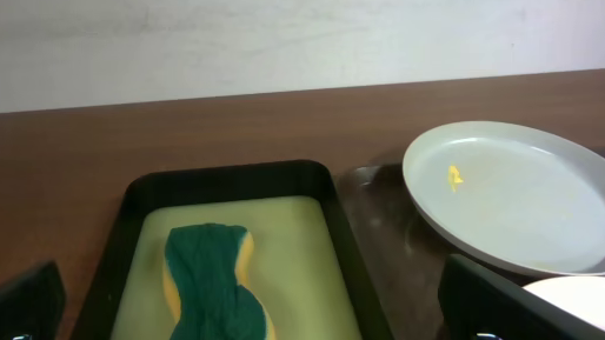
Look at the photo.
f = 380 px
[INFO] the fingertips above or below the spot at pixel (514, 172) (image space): below
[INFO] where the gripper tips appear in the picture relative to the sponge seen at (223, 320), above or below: above
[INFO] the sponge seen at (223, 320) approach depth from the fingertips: 0.093 meters
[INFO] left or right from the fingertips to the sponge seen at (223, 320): left
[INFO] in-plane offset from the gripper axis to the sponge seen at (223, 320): 0.019 meters to the left; 0.130 meters down
